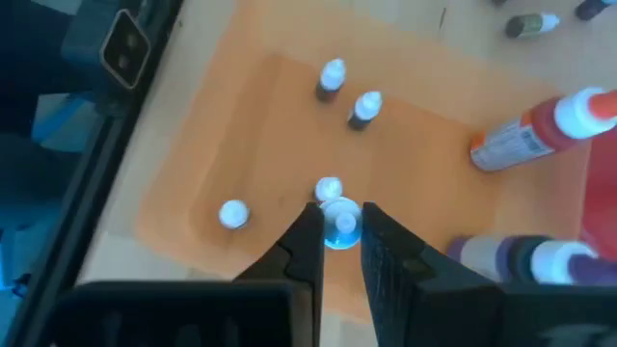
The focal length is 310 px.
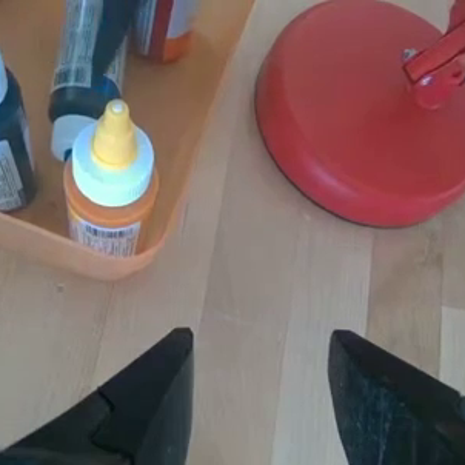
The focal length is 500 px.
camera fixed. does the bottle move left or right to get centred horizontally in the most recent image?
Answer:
right
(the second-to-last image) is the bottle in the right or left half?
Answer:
right
